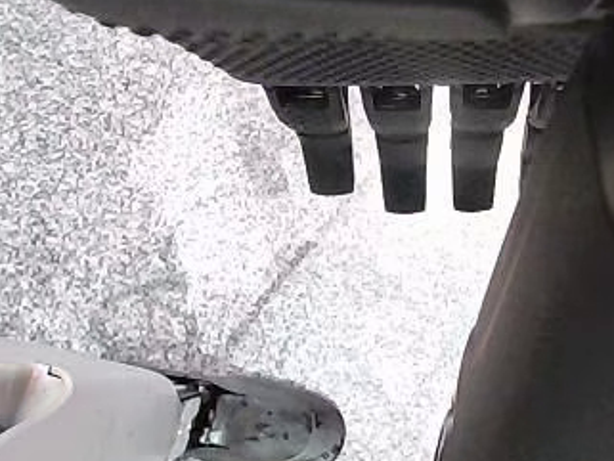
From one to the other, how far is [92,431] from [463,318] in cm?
35.5

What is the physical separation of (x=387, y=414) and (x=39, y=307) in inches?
10.81

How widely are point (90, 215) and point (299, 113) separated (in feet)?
1.320

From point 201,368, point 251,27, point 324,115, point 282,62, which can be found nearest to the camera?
point 251,27

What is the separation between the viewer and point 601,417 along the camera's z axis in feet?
0.184

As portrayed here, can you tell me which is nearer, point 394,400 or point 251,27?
point 251,27

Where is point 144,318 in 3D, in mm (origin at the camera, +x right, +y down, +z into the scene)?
(-121, 69, 481)

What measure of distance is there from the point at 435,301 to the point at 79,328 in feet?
0.918

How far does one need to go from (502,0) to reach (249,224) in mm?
463

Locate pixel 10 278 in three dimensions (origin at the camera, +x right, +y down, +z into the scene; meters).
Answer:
(-0.210, 0.036, 0.480)

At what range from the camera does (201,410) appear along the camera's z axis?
0.416 meters

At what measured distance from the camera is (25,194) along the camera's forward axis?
0.498 meters

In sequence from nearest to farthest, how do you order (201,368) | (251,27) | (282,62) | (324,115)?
(251,27)
(282,62)
(324,115)
(201,368)

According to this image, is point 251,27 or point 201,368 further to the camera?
point 201,368

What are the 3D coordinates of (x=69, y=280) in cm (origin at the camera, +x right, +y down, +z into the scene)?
(-17.3, 3.8, 48.3)

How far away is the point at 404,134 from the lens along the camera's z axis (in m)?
0.152

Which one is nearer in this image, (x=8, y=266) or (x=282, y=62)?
(x=282, y=62)

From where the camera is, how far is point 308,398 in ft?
1.508

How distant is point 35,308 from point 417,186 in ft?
1.240

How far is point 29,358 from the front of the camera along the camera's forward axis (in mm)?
219

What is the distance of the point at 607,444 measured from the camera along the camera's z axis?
0.189ft

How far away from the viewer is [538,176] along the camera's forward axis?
57 mm

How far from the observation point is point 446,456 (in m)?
0.078
